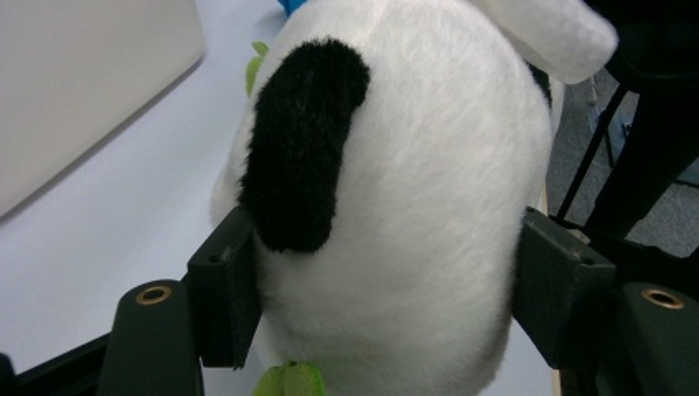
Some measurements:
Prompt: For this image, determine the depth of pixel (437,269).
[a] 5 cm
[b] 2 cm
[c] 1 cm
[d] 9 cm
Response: d

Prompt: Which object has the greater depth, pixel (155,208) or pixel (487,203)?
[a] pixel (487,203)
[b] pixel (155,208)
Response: b

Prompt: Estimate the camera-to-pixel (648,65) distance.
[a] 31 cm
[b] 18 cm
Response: a

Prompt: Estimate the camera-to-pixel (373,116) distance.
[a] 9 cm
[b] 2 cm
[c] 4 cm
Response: a

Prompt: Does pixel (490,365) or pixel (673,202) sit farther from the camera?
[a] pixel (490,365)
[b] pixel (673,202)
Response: b

